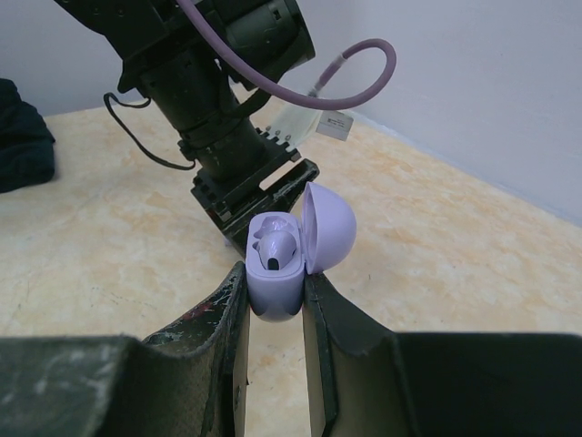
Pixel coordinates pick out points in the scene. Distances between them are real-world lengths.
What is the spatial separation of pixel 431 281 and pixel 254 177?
23.7cm

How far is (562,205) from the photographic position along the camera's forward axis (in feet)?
1.76

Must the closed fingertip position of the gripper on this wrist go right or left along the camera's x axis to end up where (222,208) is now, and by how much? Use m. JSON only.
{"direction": "left", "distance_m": 0.052}

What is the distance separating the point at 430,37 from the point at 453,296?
0.45 meters

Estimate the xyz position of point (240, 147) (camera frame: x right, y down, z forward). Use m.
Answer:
(-0.041, -0.060, 0.287)

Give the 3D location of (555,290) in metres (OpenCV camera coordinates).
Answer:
(0.306, 0.080, 0.408)

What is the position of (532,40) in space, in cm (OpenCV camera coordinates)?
(33.9, -25.3, 49.4)

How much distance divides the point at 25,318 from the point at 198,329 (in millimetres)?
312

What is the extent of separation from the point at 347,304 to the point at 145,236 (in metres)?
0.35

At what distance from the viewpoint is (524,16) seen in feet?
1.61

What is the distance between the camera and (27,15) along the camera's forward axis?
56.7 centimetres

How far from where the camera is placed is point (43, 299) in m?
0.32

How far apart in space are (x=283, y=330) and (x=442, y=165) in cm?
45.2

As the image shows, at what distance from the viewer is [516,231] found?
493 mm

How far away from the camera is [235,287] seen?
0.372ft

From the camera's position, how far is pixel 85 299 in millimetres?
327

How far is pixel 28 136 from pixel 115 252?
0.837 feet

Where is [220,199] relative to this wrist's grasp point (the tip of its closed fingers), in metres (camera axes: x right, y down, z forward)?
(-0.054, -0.038, 0.141)

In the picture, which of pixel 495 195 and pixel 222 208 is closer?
pixel 222 208

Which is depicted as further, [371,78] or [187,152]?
[371,78]

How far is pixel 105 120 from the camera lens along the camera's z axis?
0.61 meters

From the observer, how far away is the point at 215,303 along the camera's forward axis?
0.10m

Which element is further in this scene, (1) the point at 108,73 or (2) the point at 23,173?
(1) the point at 108,73

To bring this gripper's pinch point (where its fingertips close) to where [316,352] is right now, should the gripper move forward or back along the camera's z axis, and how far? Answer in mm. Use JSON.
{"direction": "back", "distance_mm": 60}

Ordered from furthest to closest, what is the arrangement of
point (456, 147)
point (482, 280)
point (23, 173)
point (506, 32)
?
1. point (456, 147)
2. point (506, 32)
3. point (23, 173)
4. point (482, 280)

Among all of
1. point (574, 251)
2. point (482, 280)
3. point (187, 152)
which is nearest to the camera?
point (187, 152)

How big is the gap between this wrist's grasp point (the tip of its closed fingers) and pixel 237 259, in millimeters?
248
